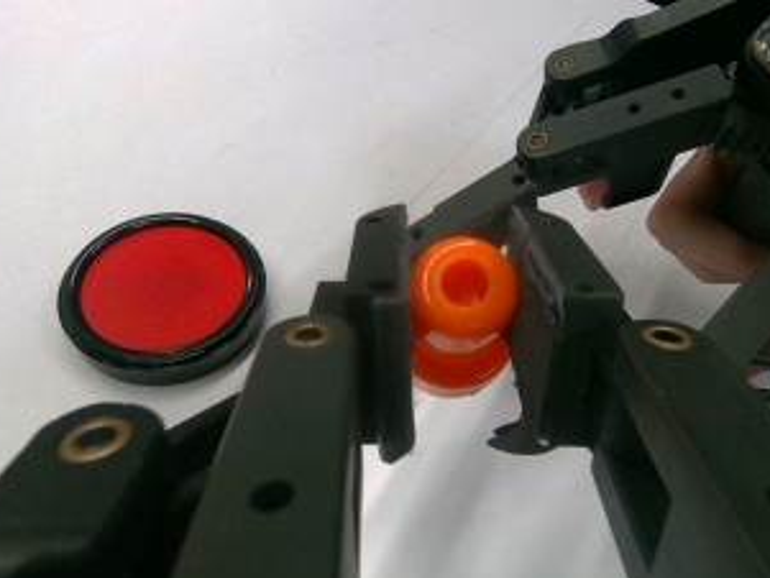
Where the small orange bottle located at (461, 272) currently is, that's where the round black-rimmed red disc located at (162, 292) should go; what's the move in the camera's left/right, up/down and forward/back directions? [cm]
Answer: right 9.8 cm, up 0.2 cm, back 8.9 cm
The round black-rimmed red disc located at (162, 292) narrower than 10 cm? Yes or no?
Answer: yes
